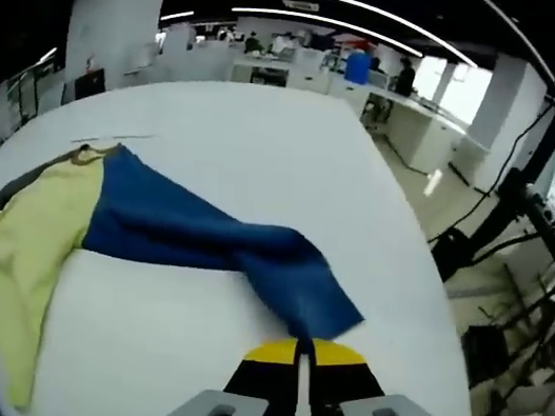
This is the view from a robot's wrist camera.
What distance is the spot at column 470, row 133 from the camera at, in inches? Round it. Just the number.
106
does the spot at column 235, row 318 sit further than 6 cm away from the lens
yep
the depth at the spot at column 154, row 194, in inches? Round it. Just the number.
9
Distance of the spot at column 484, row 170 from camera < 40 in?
nope
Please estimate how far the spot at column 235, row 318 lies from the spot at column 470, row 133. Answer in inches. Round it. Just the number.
176
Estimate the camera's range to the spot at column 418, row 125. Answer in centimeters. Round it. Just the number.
219
